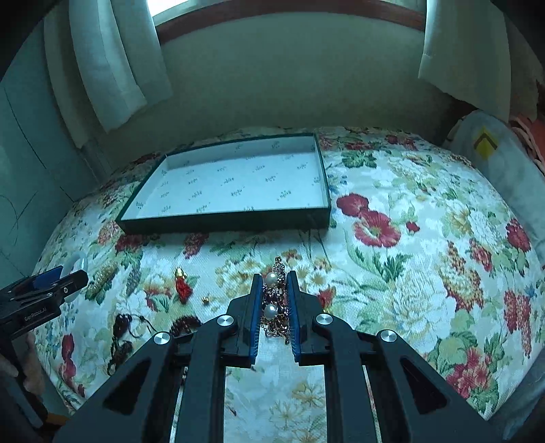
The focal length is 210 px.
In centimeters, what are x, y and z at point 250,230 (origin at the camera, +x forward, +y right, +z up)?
(26.4, -3.1, -0.2)

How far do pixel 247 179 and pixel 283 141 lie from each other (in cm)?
11.3

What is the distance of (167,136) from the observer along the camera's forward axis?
1.895 feet

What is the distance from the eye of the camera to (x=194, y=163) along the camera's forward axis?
1.359 ft

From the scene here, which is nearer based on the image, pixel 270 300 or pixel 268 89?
pixel 270 300

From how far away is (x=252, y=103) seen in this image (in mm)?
525

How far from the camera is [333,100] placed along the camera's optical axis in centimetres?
50.8

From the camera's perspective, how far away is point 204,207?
1.008 ft

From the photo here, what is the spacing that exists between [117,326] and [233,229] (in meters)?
0.199

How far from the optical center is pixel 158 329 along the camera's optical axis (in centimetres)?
18.4

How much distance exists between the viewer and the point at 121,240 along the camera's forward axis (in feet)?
0.948

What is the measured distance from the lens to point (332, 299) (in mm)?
191

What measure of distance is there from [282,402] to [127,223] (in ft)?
1.037

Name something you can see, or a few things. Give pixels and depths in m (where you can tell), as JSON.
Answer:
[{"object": "small gold bead", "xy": [205, 300], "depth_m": 0.205}, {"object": "yellow label", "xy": [484, 144]}, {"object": "floral cloth", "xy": [409, 273], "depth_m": 0.192}, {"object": "red tassel", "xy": [183, 286], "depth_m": 0.210}]

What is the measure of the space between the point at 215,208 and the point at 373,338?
0.275 meters

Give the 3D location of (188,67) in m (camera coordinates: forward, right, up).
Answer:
(0.431, -0.249, 0.461)

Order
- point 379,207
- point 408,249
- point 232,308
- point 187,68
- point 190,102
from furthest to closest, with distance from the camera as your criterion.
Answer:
point 190,102, point 187,68, point 379,207, point 408,249, point 232,308

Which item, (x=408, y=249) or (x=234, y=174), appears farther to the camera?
(x=234, y=174)
